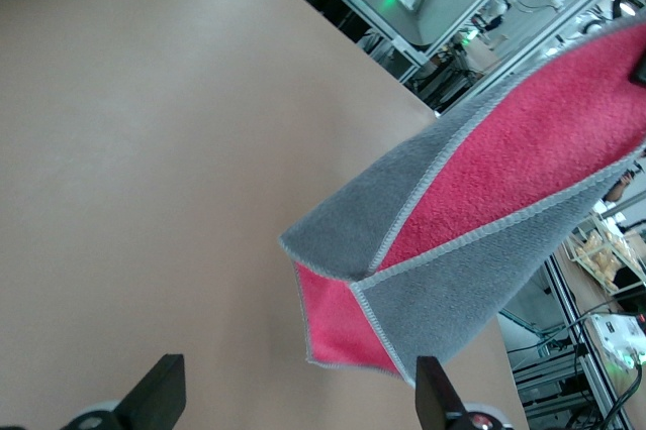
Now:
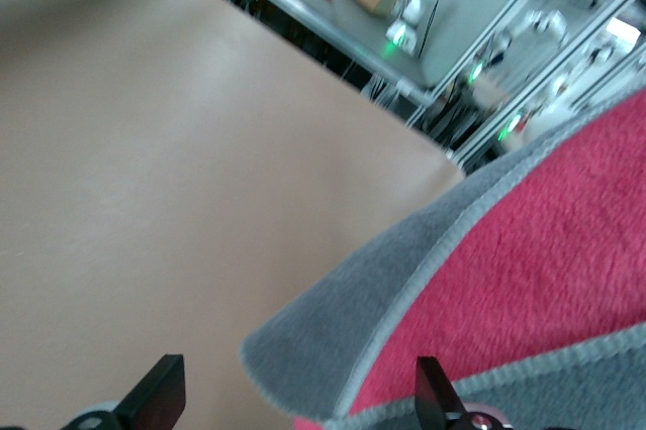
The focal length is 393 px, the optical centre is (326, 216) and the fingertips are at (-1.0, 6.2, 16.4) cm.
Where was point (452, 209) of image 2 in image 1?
[446, 132]
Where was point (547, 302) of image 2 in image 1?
[490, 189]
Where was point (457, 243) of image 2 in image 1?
[451, 155]
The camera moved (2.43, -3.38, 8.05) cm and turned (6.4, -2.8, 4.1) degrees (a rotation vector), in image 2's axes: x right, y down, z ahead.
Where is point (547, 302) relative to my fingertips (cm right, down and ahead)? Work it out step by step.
In image 1: (490, 189)
Lens distortion: small
Without the rotation = (490, 189) rotated by (-6.4, 2.8, -4.1) degrees = (512, 220)
Disparity in y = 220 - 302 = -82 px
Pixels from centre = 220 - 216 = 4 px
Depth = (focal length * move down - pixels from centre * move ahead) / disparity = (393 * (-3.38) - 4 * 8.05) / (-82) = (-1328.34 - 32.2) / (-82) = -1360.54 / (-82) = 16.6 cm
Right of the camera = (x - centre x) * depth / focal length = (547 - 326) * 16.6 / 393 = 9.3 cm
Down from the camera = (y - centre y) * depth / focal length = (302 - 216) * 16.6 / 393 = 3.6 cm
From the fingertips = (right, down, depth) - fingertips = (9.3, 3.6, 16.6) - (-1.0, 6.2, 16.4) = (10.3, -2.6, 0.2) cm
Would the fingertips close on that exact spot? no
